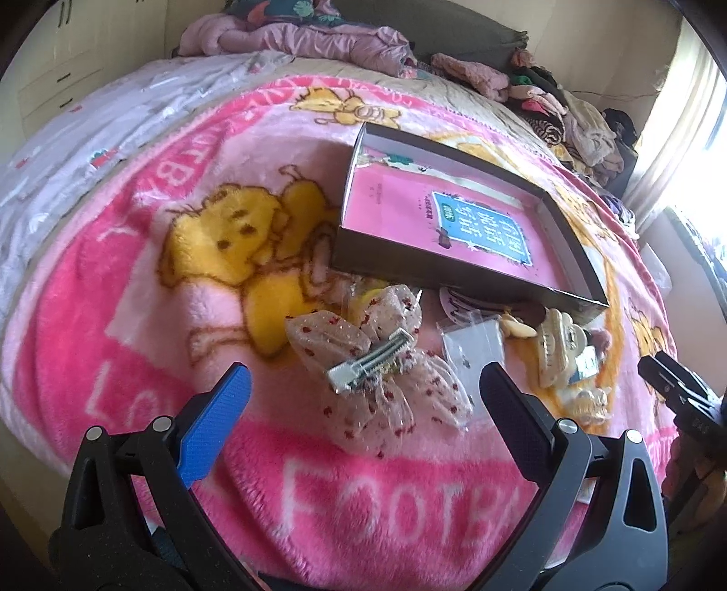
### Between the bed @ (136,318) and the point at (143,406), which is nearer the lens?
the point at (143,406)

### Farther one, the point at (429,106) or the box @ (454,268)?
the point at (429,106)

### Between the bow clip @ (377,359) and the box @ (454,268), how far is it? No need to be exact. Write numbers in words.
one hundred millimetres

### Depth estimate for the bow clip @ (377,359), please. No need to be exact. Write numbers in words.
one hundred thirty-two millimetres

### Say whether the point at (342,479) is located less than 80 millimetres from the camera that shot this.
no

